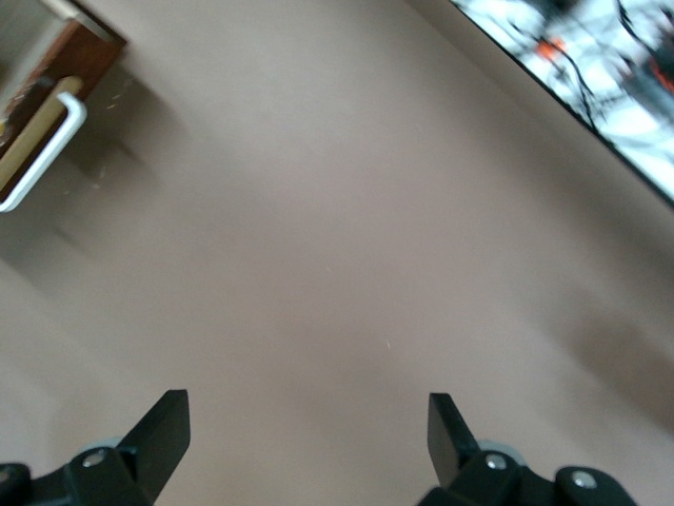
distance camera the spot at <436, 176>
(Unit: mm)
approx. 617 mm
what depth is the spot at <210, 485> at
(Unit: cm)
approx. 66.3 cm
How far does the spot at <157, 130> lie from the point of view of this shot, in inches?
approx. 24.4 in
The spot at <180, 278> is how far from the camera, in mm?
approx. 638 mm
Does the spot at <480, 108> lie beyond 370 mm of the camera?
yes
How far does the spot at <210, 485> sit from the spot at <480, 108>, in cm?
approx. 73.5 cm
